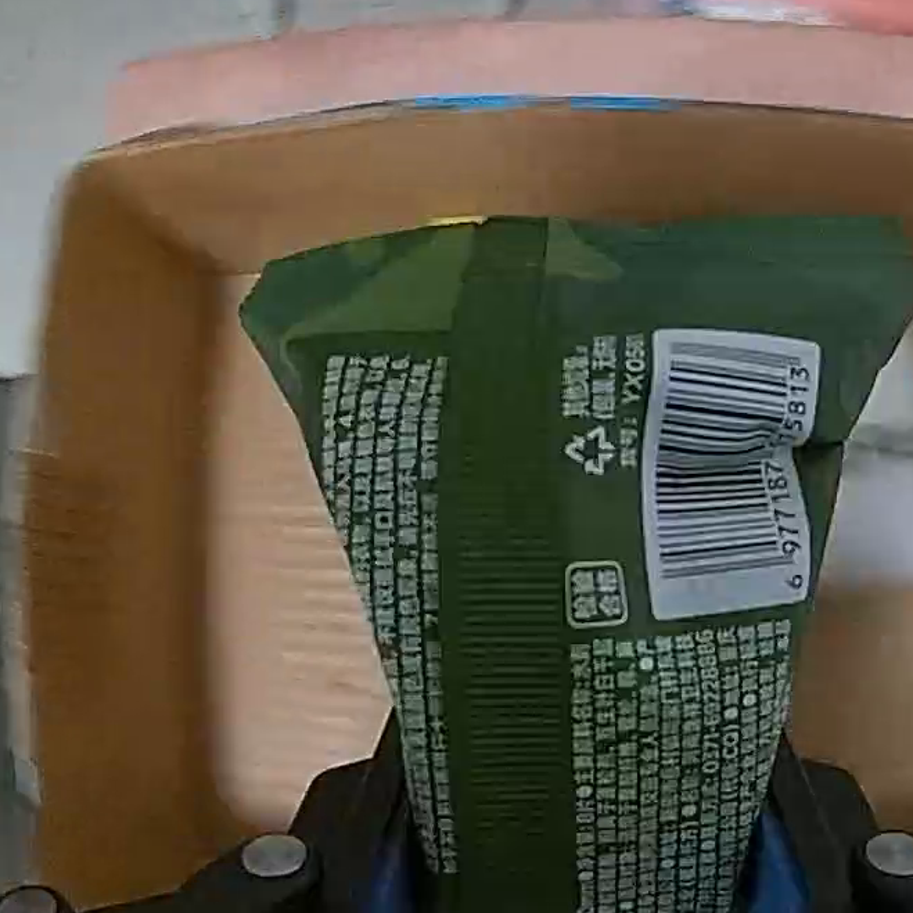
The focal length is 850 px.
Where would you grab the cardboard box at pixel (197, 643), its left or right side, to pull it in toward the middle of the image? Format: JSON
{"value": "right"}
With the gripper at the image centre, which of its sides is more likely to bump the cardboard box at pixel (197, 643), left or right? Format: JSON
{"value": "left"}
